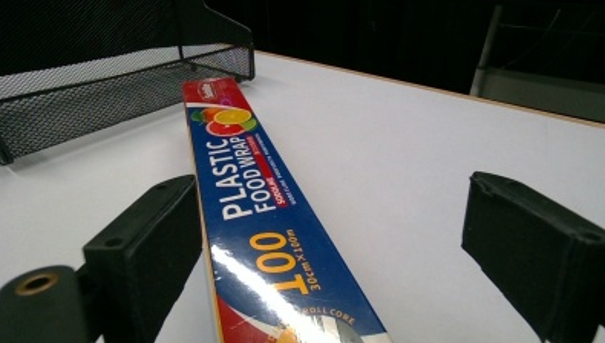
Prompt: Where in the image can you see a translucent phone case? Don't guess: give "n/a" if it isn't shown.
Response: n/a

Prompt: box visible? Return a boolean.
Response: true

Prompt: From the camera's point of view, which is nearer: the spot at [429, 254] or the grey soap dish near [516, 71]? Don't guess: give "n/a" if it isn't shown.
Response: n/a

